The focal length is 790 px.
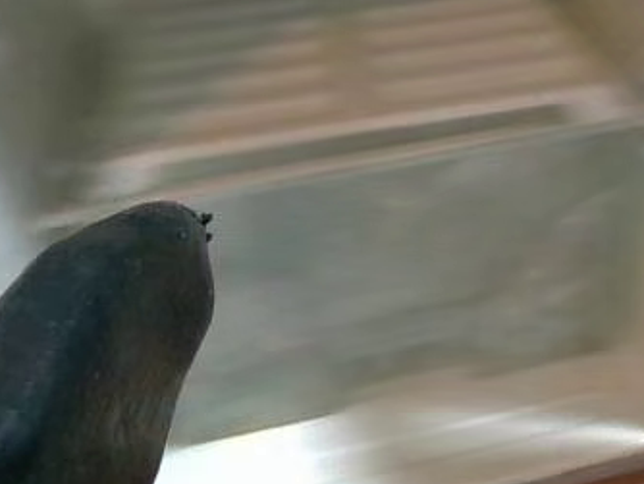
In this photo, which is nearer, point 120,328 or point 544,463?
point 120,328

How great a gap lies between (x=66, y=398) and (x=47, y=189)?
0.417 m

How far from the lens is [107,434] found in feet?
0.244

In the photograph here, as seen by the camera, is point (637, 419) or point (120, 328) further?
point (637, 419)

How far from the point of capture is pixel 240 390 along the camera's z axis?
567 mm

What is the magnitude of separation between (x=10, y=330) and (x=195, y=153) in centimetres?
38.5

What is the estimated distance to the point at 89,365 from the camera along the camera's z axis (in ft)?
0.227

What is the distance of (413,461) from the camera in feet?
1.833

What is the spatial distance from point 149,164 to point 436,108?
0.164m

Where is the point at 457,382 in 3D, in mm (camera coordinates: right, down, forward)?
(103, 106, 598)

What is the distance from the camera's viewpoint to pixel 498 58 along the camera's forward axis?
0.481 m

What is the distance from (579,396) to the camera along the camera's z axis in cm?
57.7

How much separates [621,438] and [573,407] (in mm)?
40

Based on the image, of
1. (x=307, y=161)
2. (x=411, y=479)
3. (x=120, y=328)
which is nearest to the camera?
(x=120, y=328)

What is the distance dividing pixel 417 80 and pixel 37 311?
0.423 metres

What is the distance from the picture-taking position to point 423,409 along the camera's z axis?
586 mm

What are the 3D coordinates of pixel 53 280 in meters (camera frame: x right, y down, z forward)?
(-0.024, 0.003, 0.075)

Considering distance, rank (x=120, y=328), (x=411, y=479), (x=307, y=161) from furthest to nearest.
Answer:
(x=411, y=479), (x=307, y=161), (x=120, y=328)

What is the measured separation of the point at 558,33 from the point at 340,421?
315 millimetres

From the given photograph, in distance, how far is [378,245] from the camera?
50.4cm

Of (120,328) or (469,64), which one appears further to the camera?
(469,64)

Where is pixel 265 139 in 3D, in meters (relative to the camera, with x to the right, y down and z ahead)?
(-0.031, -0.058, 0.447)

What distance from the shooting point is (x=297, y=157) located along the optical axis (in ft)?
1.481
